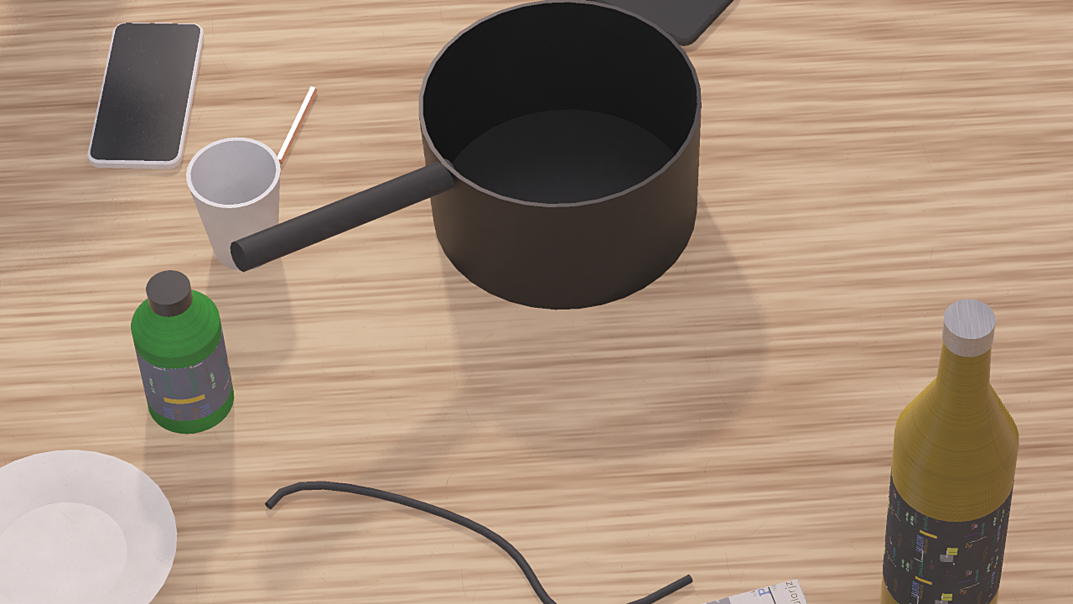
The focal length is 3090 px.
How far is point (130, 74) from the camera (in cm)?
236.1
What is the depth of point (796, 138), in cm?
230.4
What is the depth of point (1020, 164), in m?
2.28
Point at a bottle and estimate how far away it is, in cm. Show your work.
Location: (182, 356)
Endpoints: (138, 360), (224, 343)
Span in the image = √((224 − 138)² + (360 − 343)²) = 88 px
Real span ≈ 5.9 cm
Distance from the camera = focal length × real span ÷ span in the image = 3090 × 5.9 ÷ 88 = 207.2 cm
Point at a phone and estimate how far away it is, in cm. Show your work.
Location: (146, 96)
Endpoints: (101, 87), (191, 103)
Span in the image = √((191 − 101)² + (103 − 87)²) = 91 px
Real span ≈ 7.2 cm
Distance from the camera = focal length × real span ÷ span in the image = 3090 × 7.2 ÷ 91 = 244.5 cm
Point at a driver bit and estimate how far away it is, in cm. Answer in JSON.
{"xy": [296, 124], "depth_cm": 232.5}
